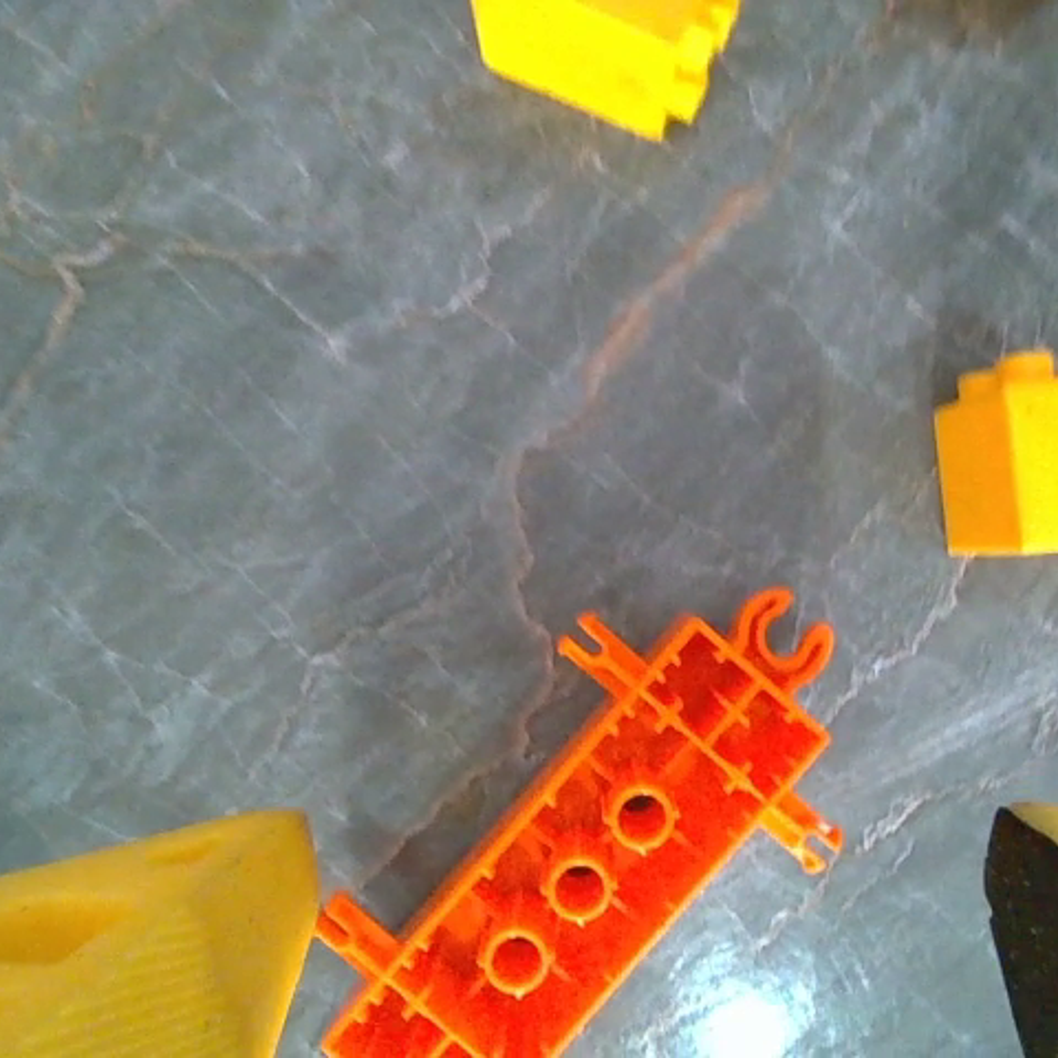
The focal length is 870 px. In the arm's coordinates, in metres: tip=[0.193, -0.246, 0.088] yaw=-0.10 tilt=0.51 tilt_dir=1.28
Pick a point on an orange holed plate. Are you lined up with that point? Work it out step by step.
Orange holed plate: pixel (618, 860)
Where the gripper would land: (608, 745)
Gap right in the picture ≈ 0.002 m
Gap up in the picture ≈ -0.021 m
Picture right, in the arm's axes = (cos(yaw), sin(yaw)) = (cos(-0.10), sin(-0.10)) = (0.995, -0.100)
Picture up, in the arm's axes = (-sin(yaw), cos(yaw)) = (0.100, 0.995)
Move = gap right * picture right + gap up * picture up = 0.002 * (0.995, -0.100) + (-0.021) * (0.100, 0.995) = (0.000, -0.021) m
Goal = tip + move = (0.193, -0.246) + (0.000, -0.021) = (0.193, -0.267) m
Length of the move = sqrt(0.000^2 + (-0.021)^2) = 0.021 m
Lined up (within 0.02 m)? 0.021 >= 0.02, so no
